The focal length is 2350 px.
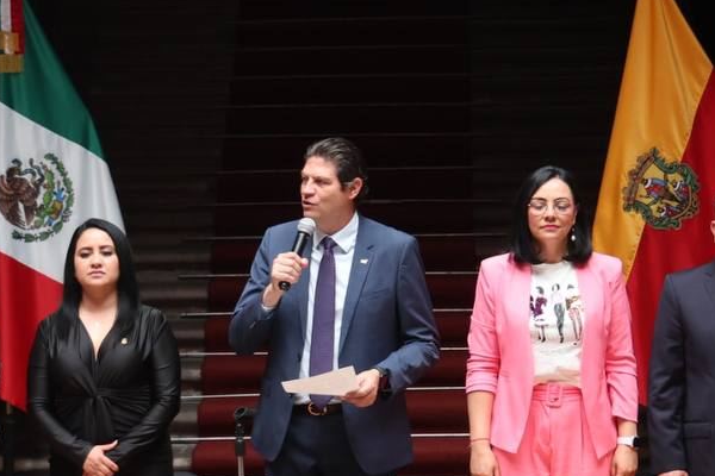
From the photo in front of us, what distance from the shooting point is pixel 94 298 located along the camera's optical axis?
21.4 feet

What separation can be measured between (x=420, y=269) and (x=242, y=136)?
5604 millimetres

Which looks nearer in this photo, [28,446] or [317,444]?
[317,444]

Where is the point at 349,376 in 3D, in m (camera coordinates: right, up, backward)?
(-0.02, -0.35, -5.86)

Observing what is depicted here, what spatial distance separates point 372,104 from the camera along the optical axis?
40.1 ft

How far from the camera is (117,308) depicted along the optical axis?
6542mm

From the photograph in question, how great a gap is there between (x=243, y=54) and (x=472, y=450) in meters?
6.83

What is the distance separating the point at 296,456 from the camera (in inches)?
250

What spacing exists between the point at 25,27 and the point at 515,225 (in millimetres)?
3463

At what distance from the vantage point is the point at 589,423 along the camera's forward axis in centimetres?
628

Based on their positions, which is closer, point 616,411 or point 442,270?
point 616,411

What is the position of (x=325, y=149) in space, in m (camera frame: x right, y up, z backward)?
(-0.08, 0.24, -6.26)

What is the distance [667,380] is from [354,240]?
93 centimetres

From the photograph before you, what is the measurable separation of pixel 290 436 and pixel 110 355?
548 mm

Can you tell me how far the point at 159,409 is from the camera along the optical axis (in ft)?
21.2

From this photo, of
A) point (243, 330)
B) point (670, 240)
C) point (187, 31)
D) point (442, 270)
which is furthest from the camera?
point (187, 31)

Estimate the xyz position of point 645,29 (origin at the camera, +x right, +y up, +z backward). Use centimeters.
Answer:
(109, 79, -885)

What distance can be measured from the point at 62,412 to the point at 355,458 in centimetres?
84

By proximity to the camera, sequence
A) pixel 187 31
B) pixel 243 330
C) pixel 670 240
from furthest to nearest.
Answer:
pixel 187 31
pixel 670 240
pixel 243 330

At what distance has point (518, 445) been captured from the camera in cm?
625

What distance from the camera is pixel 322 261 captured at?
20.9 ft

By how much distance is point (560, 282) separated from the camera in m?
6.26

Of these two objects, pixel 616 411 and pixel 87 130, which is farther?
pixel 87 130
